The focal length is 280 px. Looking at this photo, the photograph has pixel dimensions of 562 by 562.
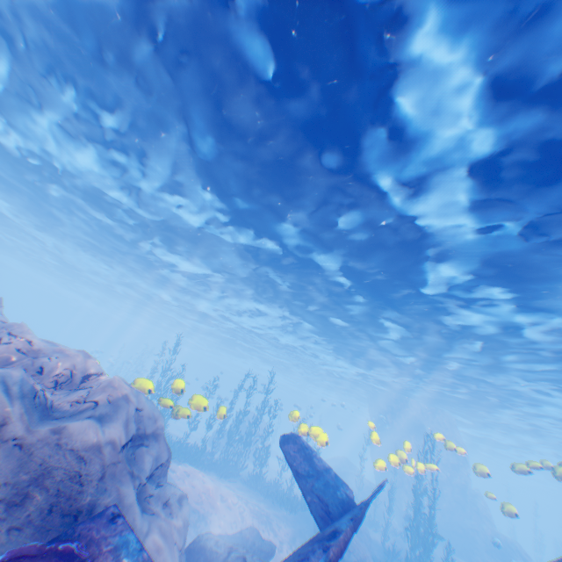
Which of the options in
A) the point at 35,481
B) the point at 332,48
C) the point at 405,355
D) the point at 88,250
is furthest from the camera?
the point at 88,250

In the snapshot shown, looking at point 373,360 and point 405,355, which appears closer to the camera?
point 405,355

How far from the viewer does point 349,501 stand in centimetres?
732

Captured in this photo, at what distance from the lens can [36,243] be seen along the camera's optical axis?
33750mm

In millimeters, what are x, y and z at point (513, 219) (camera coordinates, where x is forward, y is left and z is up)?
(9133, -7549, 2012)

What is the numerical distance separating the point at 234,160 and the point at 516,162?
9146 mm

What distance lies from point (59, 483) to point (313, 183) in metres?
10.6

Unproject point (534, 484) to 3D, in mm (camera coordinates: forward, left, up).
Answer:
(64125, -57813, -46390)

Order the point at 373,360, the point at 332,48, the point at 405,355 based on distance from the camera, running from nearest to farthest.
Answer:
1. the point at 332,48
2. the point at 405,355
3. the point at 373,360

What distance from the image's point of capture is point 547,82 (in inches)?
239

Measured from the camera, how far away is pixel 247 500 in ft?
53.9

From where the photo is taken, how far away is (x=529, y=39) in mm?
5633

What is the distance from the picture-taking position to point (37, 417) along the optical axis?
5160mm

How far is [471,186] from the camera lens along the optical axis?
28.5 ft

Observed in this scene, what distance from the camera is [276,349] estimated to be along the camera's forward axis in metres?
37.9

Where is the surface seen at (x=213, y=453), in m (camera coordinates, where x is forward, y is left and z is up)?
(23.11, 5.52, -14.19)

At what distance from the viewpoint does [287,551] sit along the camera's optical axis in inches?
559

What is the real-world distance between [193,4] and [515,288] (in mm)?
14912

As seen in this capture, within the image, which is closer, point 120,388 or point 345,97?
point 120,388

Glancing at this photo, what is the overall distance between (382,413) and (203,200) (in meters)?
32.7

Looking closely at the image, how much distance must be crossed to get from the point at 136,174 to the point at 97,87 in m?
4.30

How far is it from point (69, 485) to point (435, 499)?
21419 mm

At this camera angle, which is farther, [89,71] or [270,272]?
[270,272]
